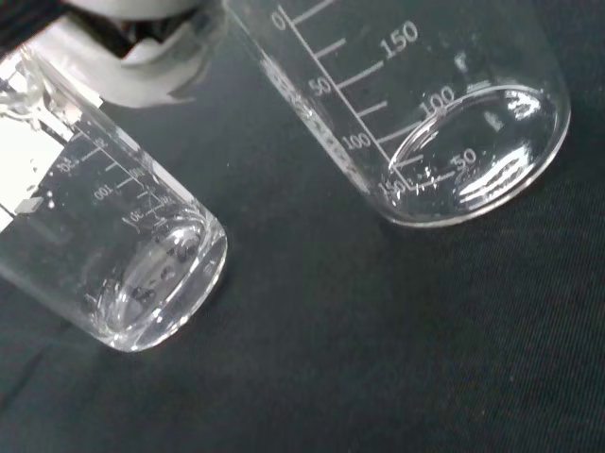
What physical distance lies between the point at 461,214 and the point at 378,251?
0.027 meters

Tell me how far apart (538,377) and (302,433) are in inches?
2.29

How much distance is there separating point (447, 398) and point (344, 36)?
0.083 m

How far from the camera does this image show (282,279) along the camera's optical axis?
19.2 cm

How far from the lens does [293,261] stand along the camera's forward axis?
0.639 ft

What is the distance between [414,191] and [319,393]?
0.060 metres

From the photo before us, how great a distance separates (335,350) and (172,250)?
0.081 meters

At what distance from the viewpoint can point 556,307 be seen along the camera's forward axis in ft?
0.415

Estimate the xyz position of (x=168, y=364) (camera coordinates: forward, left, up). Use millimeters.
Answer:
(198, 47, -47)

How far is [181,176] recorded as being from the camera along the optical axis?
0.307m

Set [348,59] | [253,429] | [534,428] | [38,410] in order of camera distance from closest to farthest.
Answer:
[534,428] < [348,59] < [253,429] < [38,410]

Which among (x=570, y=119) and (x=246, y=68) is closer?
(x=570, y=119)

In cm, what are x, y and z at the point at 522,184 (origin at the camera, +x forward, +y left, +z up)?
(15.4, -5.8, 1.1)

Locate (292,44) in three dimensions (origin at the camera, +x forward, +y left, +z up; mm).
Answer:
(131, 3, 41)

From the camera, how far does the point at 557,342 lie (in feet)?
0.397

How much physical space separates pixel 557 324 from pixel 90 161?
0.146 metres

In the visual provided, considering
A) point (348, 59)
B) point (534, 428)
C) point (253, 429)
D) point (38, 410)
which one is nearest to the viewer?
point (534, 428)

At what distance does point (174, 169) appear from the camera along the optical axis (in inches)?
12.56

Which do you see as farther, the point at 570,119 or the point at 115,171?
the point at 115,171

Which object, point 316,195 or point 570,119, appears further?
point 316,195

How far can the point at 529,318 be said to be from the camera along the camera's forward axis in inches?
5.05

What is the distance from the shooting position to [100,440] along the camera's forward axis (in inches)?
7.57

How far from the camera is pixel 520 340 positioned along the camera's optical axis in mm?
126
